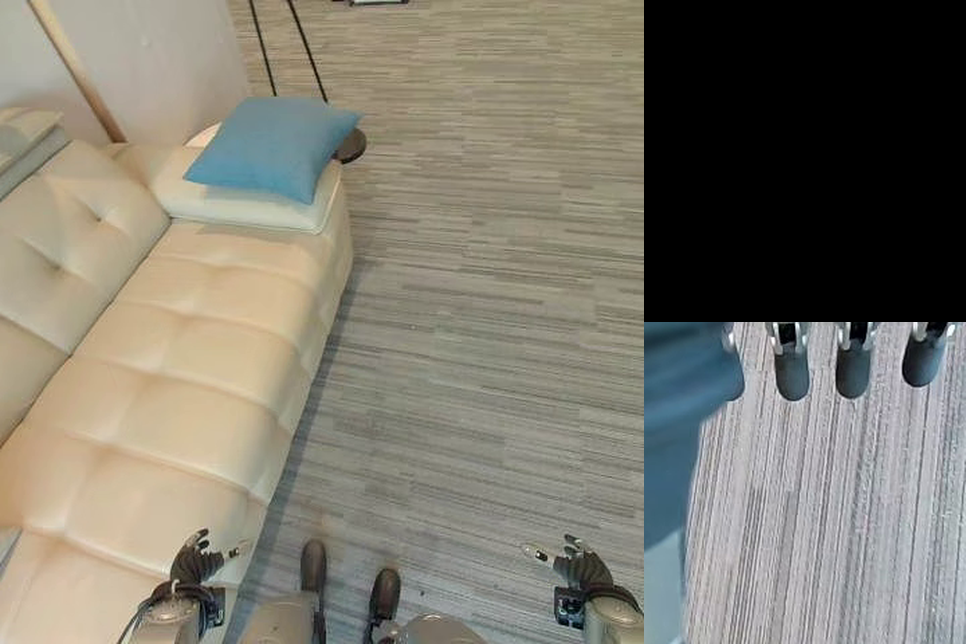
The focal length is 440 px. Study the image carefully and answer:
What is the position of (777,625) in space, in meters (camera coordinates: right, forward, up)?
(-0.041, 0.651, -0.212)

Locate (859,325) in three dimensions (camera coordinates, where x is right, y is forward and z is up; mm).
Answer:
(20, 161, 57)

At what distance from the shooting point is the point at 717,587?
0.703 metres

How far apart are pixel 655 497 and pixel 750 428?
2.169 ft

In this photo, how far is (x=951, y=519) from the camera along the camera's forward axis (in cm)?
58.9

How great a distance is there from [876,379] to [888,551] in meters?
0.243

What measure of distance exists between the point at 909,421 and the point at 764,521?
10.22 inches

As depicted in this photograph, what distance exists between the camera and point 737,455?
718 millimetres

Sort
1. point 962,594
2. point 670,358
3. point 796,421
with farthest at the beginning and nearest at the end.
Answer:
point 796,421
point 962,594
point 670,358

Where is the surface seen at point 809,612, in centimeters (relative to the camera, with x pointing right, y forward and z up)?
(0.6, 63.7, -18.8)

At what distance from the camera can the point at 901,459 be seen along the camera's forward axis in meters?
0.613

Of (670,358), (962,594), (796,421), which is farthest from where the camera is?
(796,421)

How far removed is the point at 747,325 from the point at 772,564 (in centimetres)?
39.8

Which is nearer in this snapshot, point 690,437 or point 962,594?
point 690,437

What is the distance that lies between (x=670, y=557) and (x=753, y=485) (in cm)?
63.7

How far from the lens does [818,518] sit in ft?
2.112

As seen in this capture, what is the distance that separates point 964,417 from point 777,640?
40.8cm

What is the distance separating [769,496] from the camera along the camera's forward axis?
67.9 cm

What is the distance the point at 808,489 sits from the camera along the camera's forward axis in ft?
2.141

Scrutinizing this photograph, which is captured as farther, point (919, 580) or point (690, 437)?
point (919, 580)

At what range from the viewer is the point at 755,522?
0.684 m

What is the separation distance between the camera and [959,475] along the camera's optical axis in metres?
0.591
